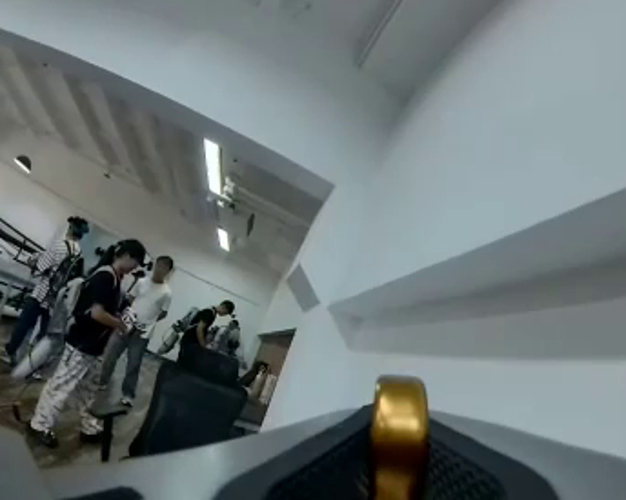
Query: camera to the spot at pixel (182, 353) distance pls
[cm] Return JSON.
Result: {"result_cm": 153.9}
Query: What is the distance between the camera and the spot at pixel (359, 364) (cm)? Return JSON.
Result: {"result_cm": 99.4}
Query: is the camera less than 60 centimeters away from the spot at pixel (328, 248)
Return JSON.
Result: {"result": false}
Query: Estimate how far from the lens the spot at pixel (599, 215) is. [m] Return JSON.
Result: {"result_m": 0.215}
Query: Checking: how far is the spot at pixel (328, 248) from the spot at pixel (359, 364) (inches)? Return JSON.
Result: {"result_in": 21.8}
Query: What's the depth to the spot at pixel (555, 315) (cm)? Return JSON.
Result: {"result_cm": 32.7}
